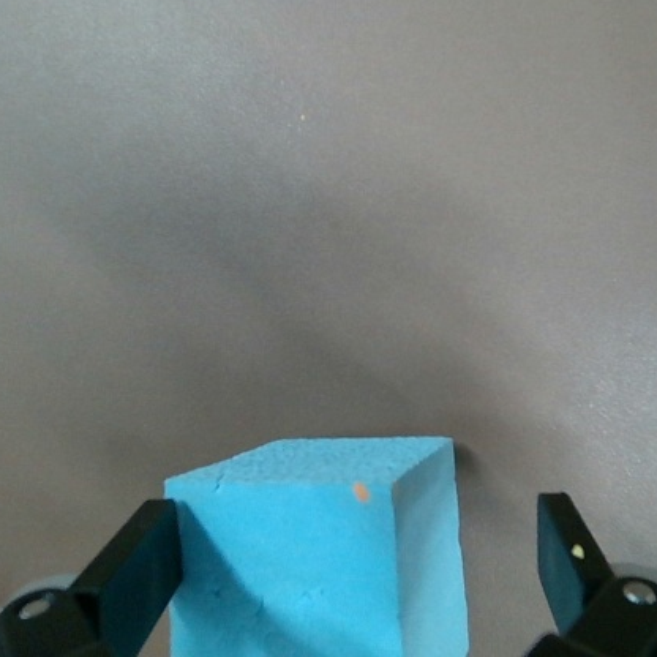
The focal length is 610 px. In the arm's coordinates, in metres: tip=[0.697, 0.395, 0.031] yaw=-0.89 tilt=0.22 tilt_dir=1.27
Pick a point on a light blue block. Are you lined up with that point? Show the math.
Light blue block: at (311, 547)
Spot straight below the gripper: (359, 502)
Error right in the image: about -0.005 m
Error up in the image: about -0.001 m
Image right, in the arm's axes = (cos(yaw), sin(yaw)) = (cos(-0.89), sin(-0.89)) = (0.629, -0.777)
Image up, in the arm's axes = (-sin(yaw), cos(yaw)) = (0.777, 0.629)
Move = error right * image right + error up * image up = -0.005 * (0.629, -0.777) + (-0.001) * (0.777, 0.629) = (-0.004, 0.003) m
Target = tip + move = (0.697, 0.395) + (-0.004, 0.003) = (0.693, 0.398) m
Length of the move = sqrt((-0.004)^2 + 0.003^2) = 0.005 m
Lined up (within 0.02 m)? 0.005 < 0.02, so yes
